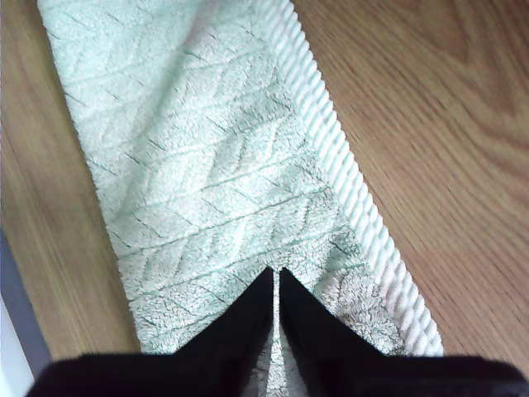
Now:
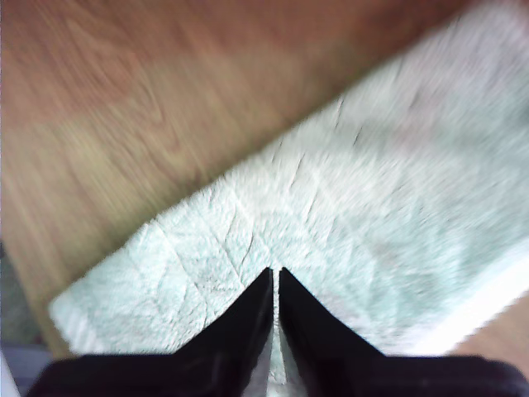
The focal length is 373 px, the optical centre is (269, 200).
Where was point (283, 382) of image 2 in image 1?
[176, 274]
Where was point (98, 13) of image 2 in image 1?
out of view
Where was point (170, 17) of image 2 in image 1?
out of view
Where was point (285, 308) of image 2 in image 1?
on the gripper
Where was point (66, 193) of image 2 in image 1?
[16, 90]
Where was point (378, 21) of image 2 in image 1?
out of view
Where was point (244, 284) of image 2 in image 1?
[154, 190]
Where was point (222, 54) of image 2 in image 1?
out of view
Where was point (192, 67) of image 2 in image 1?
out of view
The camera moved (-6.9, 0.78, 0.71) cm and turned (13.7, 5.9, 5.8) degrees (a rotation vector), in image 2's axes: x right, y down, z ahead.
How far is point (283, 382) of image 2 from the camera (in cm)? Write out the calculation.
In image 1: (176, 274)
Lens distortion: small
Corrected for the turn = (176, 274) rotated by (-13.7, -5.9, -5.8) degrees = (138, 390)
Parallax in x = 138 − 283 = -145 px
Pixels from centre = 138 − 269 = -131 px
Depth = (focal length × move right − pixels from centre × move ahead) ÷ parallax = (373 × (-6.9) − (-131) × 0.71) ÷ (-145) = (-2573.7 − (-93.01)) ÷ (-145) = -2480.69 ÷ (-145) = 17.1 cm
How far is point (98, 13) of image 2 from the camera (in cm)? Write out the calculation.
In image 1: out of view, so can't triangulate
Estimated depth ≈ 26.2 cm
